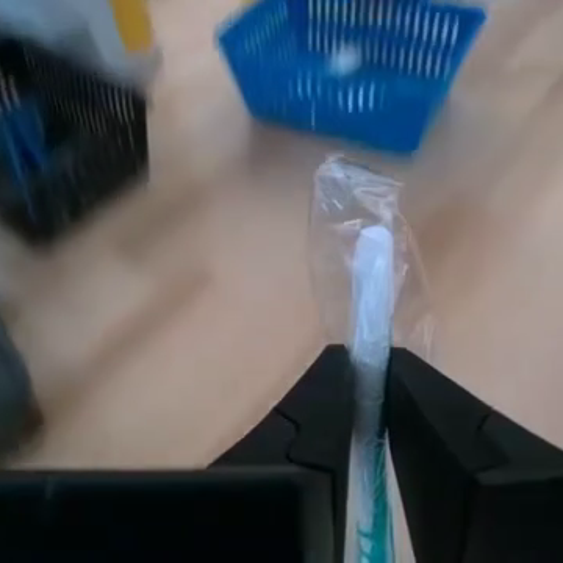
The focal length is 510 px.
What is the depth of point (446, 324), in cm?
26.1
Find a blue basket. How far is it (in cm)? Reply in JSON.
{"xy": [372, 107], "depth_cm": 30.4}
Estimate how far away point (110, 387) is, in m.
0.240
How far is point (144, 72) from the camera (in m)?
0.394
